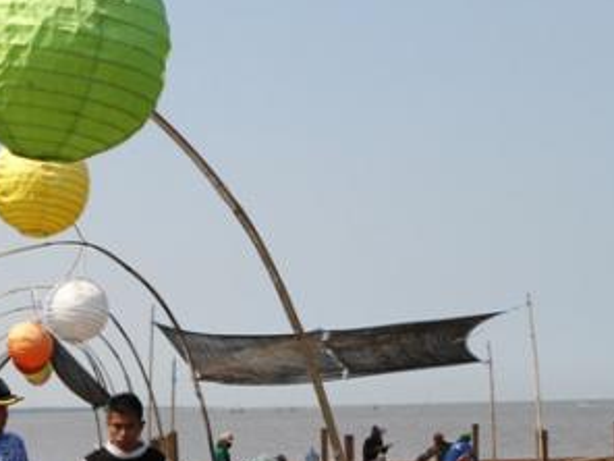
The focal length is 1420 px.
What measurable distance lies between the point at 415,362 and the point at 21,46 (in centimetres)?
1269

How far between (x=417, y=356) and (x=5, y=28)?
41.2 ft

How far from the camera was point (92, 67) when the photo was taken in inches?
149

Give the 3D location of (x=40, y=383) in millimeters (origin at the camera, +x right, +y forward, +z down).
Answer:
(-2654, 14145, 1518)

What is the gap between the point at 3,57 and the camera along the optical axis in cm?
376

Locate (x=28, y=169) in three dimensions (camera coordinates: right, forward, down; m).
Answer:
(-1.46, 7.48, -0.32)

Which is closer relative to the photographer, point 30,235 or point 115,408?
point 115,408

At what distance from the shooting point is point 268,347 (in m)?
15.4

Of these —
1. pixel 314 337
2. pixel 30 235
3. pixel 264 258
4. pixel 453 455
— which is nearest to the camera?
pixel 264 258

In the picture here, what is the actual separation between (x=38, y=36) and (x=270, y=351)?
11.8 m

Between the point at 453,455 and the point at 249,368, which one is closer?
the point at 249,368

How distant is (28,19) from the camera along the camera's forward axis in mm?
3746

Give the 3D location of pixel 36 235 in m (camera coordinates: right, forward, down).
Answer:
(-1.49, 7.82, 0.03)

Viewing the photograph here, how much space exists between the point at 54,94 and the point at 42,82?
48 millimetres

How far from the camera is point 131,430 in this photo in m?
5.56

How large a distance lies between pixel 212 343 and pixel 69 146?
11.5m

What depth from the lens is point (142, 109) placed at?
399 cm

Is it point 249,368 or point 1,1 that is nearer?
point 1,1

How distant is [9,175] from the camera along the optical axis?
297 inches

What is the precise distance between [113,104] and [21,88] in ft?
0.87

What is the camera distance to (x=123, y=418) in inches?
217

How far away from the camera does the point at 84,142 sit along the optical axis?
3.98 meters

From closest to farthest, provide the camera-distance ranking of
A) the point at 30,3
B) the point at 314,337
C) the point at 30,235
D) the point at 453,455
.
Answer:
the point at 30,3, the point at 30,235, the point at 314,337, the point at 453,455
